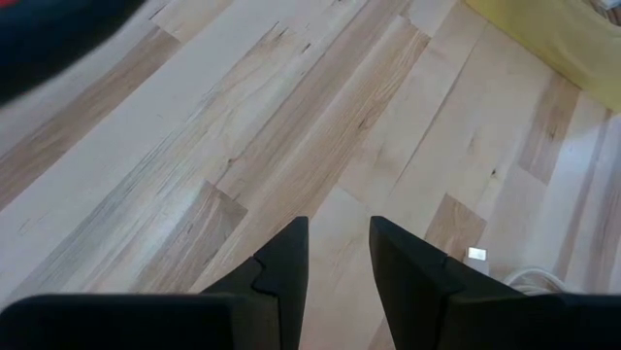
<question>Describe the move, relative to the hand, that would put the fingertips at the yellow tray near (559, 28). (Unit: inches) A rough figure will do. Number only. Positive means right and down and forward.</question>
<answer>(+10, -4, +11)</answer>
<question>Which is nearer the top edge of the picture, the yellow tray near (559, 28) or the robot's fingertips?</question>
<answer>the yellow tray near (559, 28)</answer>
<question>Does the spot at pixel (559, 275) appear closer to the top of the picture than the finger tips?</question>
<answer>no</answer>
